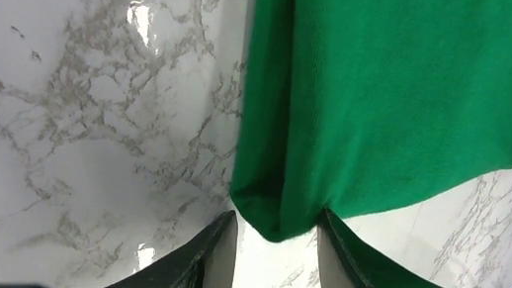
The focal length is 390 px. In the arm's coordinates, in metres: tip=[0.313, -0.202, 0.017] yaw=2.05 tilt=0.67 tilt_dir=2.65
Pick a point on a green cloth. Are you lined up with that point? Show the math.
Green cloth: at (411, 52)
Going straight down, the gripper lands at: (273, 219)
Error right in the picture: about 0.060 m
Error up in the picture: about 0.057 m
Picture right, in the arm's axes = (cos(yaw), sin(yaw)) = (cos(2.05), sin(2.05)) = (-0.461, 0.887)
Picture up, in the arm's axes = (-sin(yaw), cos(yaw)) = (-0.887, -0.461)
Move = error right * picture right + error up * picture up = 0.060 * (-0.461, 0.887) + 0.057 * (-0.887, -0.461) = (-0.078, 0.027) m
New position = tip + move = (0.313, -0.202) + (-0.078, 0.027) = (0.235, -0.175) m
Distance to move = sqrt((-0.078)^2 + 0.027^2) = 0.083 m
Lined up (within 0.02 m)? 0.083 >= 0.02, so no
